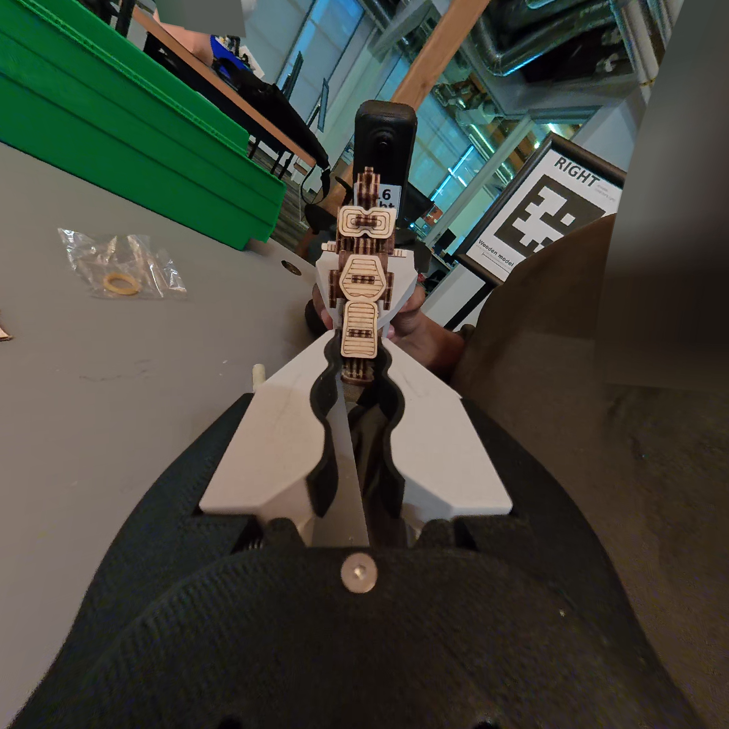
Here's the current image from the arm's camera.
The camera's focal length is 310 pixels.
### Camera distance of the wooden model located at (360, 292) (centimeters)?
13.1

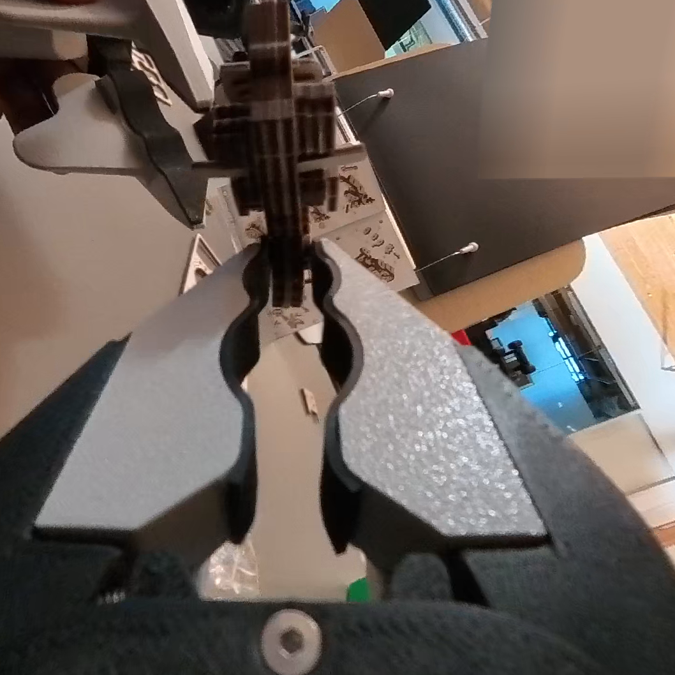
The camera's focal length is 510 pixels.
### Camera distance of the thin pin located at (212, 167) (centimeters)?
11.8

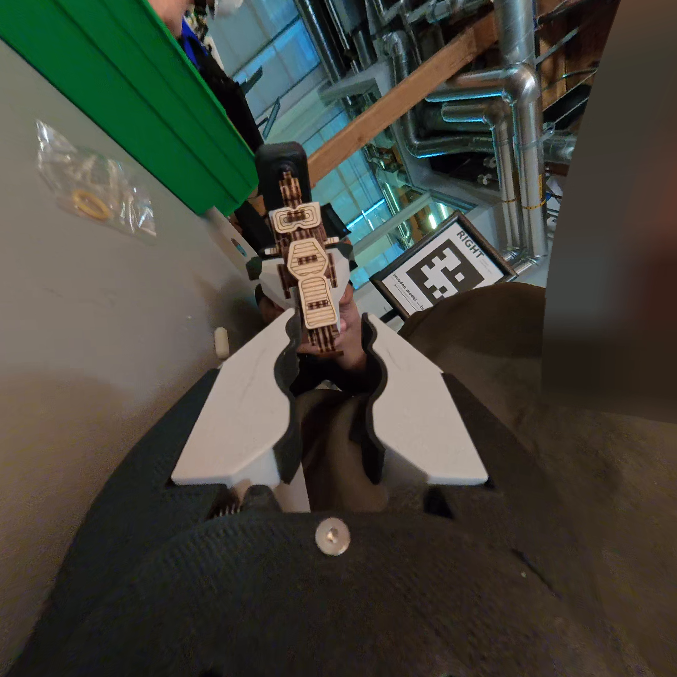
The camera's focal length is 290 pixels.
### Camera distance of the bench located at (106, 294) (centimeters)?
15.4

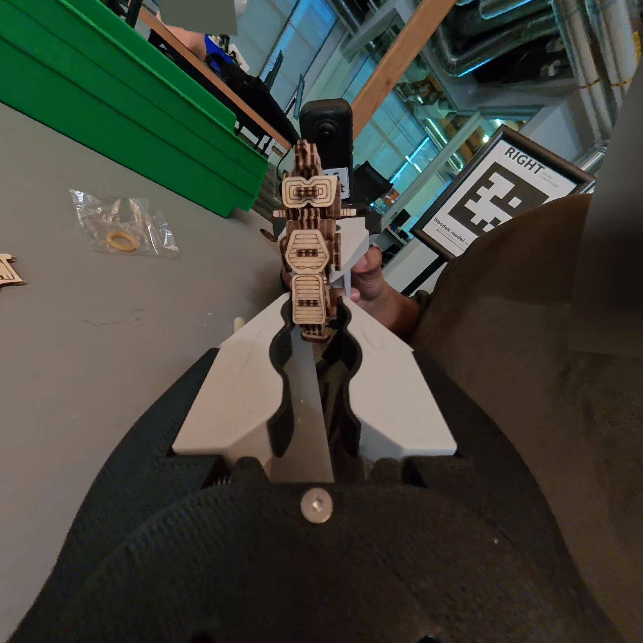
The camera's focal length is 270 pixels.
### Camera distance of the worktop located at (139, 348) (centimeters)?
16.8

